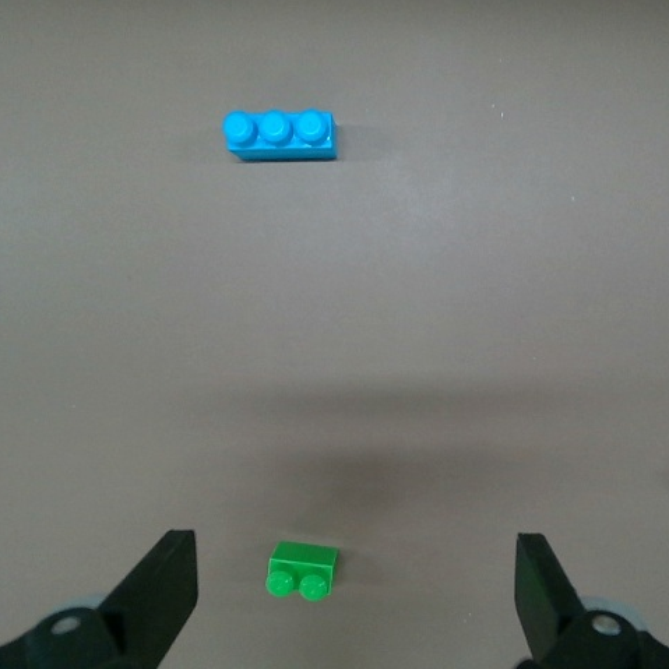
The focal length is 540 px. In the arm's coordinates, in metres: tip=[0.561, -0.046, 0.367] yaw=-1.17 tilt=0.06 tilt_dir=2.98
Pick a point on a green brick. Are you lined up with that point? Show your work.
Green brick: at (302, 569)
Spot straight below the gripper: (393, 351)
Offset right in the image ≈ -0.091 m
Offset up in the image ≈ -0.202 m
Image right, in the arm's axes = (cos(yaw), sin(yaw)) = (cos(-1.17), sin(-1.17)) = (0.390, -0.921)
Image up, in the arm's axes = (-sin(yaw), cos(yaw)) = (0.921, 0.390)
Move = offset right × image right + offset up × image up = -0.091 × (0.390, -0.921) + (-0.202) × (0.921, 0.390) = (-0.222, 0.005) m
Target = tip + move = (0.561, -0.046) + (-0.222, 0.005) = (0.339, -0.041) m
Length of the move = √((-0.222)² + 0.005²) = 0.222 m
Lined up (within 0.02 m)? 0.222 ≥ 0.02, so no
